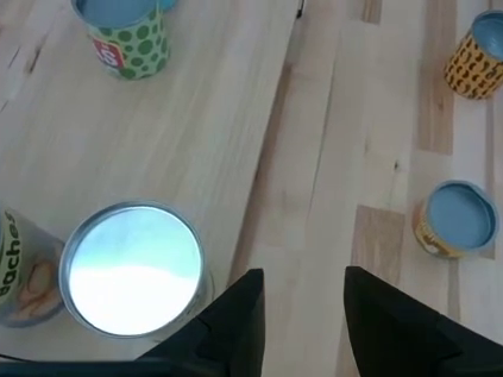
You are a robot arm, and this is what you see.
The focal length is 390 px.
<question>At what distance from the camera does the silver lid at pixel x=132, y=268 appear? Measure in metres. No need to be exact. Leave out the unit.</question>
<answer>0.19</answer>
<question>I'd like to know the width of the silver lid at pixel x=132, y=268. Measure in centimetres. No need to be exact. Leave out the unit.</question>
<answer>7</answer>
